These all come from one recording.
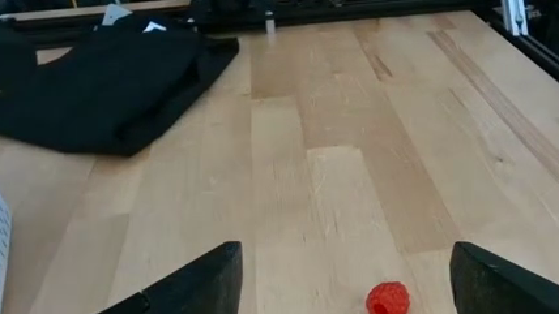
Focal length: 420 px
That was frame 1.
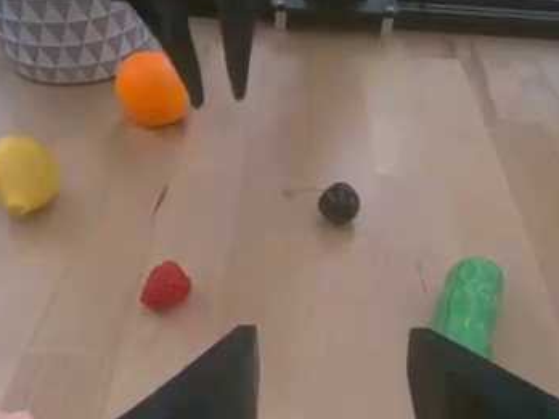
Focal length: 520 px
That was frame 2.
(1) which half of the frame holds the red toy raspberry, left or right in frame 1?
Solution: right
